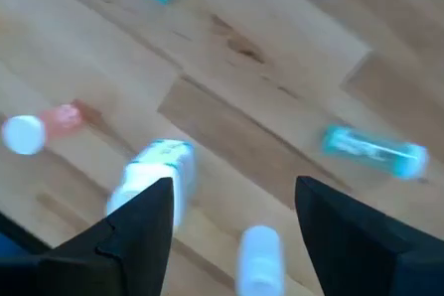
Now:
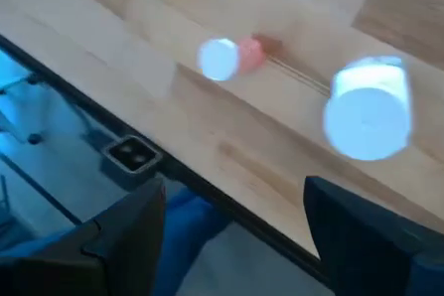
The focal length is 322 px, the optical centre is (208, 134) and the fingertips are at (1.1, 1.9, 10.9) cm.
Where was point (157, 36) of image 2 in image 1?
out of view
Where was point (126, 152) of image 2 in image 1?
out of view
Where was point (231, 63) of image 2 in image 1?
[37, 138]
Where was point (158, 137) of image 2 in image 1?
out of view
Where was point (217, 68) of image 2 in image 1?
[21, 143]
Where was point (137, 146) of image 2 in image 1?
out of view
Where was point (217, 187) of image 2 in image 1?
[37, 237]
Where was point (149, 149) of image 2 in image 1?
out of view
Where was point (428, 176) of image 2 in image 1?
[209, 236]
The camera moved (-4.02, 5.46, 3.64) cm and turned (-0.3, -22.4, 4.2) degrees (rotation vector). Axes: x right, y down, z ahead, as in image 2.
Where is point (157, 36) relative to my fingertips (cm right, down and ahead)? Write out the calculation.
Same point in image 1: out of view, so can't triangulate
Depth ≈ 30.2 cm
Right of the camera = (x − centre x) × depth / focal length = (157 − 208) × 30.2 / 322 = -4.8 cm
Down from the camera = (y − centre y) × depth / focal length = (36 − 134) × 30.2 / 322 = -9.2 cm
From the fingertips = (right, down, depth) − fingertips = (-4.8, -9.2, 30.2) − (1.1, 1.9, 10.9) = (-5.9, -11.1, 19.3) cm
If I closed now, would that point be between the fingertips? no
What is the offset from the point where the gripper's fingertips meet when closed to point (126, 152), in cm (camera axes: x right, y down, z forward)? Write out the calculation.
Same point in image 1: out of view, so can't triangulate
Depth ≈ 32.4 cm
Right of the camera = (x − centre x) × depth / focal length = (126 − 208) × 32.4 / 322 = -8.3 cm
Down from the camera = (y − centre y) × depth / focal length = (152 − 134) × 32.4 / 322 = 1.8 cm
From the fingertips = (right, down, depth) − fingertips = (-8.3, 1.8, 32.4) − (1.1, 1.9, 10.9) = (-9.4, -0.1, 21.5) cm
If I closed now, would that point be between the fingertips? no
